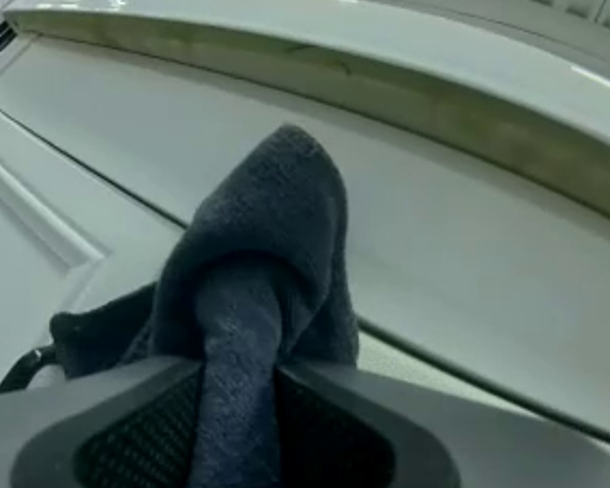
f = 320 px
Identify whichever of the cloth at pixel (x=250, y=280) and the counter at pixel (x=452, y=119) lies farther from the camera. the counter
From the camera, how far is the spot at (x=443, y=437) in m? 0.065 m
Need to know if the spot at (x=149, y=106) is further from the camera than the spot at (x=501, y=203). yes
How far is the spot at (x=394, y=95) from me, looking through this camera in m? 0.134 m
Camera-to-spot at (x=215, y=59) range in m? 0.158 m
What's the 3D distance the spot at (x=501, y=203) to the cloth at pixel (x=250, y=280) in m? 0.111 m
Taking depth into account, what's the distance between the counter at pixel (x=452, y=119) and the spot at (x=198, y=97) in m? 0.132 m
